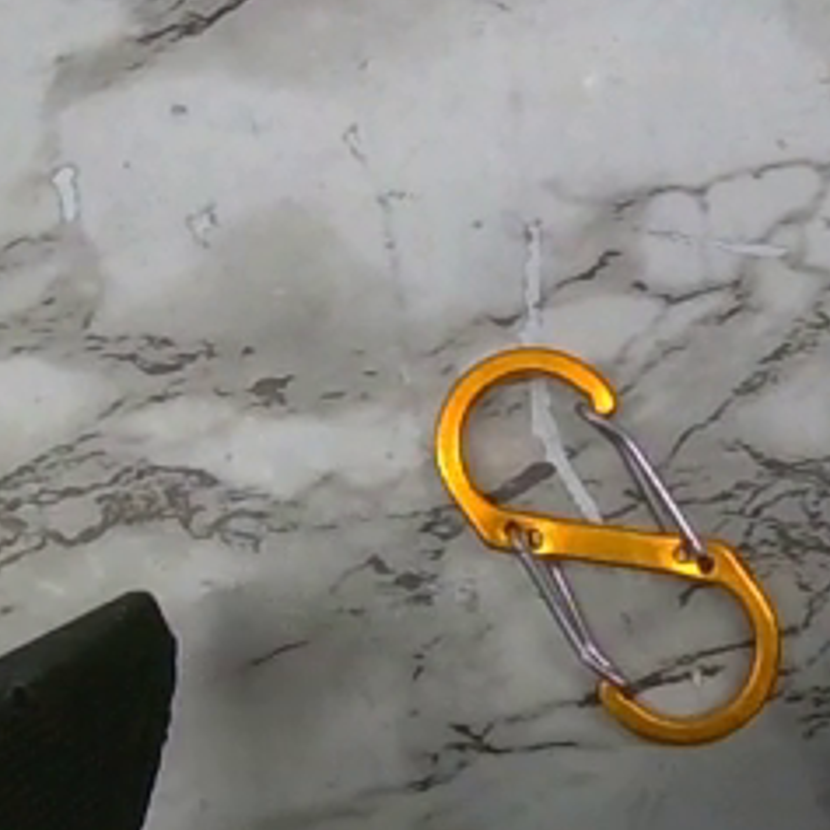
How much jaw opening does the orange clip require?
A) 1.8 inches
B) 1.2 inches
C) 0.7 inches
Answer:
C) 0.7 inches
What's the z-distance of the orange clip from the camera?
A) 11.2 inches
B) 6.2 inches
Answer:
B) 6.2 inches
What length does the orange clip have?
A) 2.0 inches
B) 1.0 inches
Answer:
A) 2.0 inches
